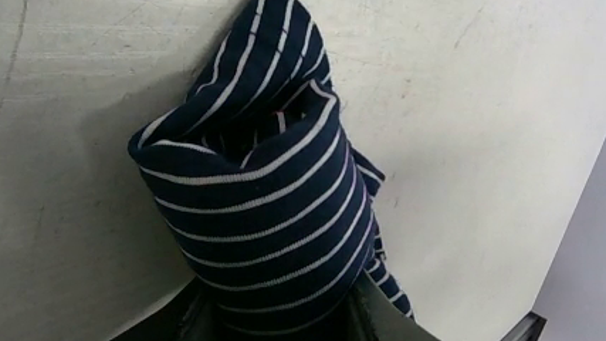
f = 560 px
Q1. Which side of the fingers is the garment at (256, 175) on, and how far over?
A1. 0.4 cm to the left

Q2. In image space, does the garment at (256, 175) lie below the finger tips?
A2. no

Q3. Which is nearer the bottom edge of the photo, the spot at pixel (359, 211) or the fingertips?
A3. the fingertips

